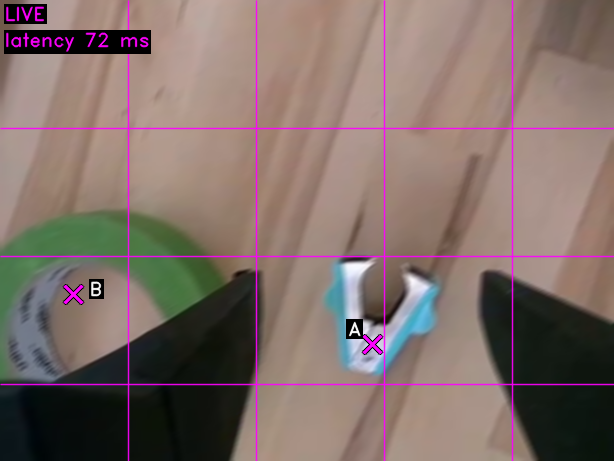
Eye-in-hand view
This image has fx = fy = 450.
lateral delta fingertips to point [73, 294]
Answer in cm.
Best guess: 14.4cm left.
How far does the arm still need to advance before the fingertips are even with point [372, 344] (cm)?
7.2cm in the pointing direction.
